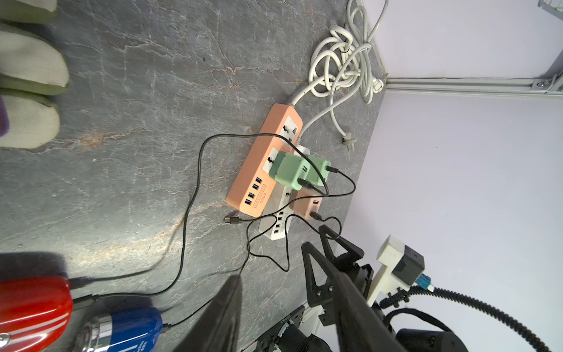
Break down the path from the hand to the white strip @ (49, 321) into its three gripper-frame parts. Answer in cm. Number only. Count right and down and forward as positive.
[-17.3, 6.9, 2.2]
How far to the left or right of where the gripper is pointing is the pale green cube-shaped adapter @ (290, 169)? Answer in cm. Number only. Positive means right.
0.9
Estimate depth: the pale green cube-shaped adapter @ (290, 169). Answer in cm. Number only.
26.8
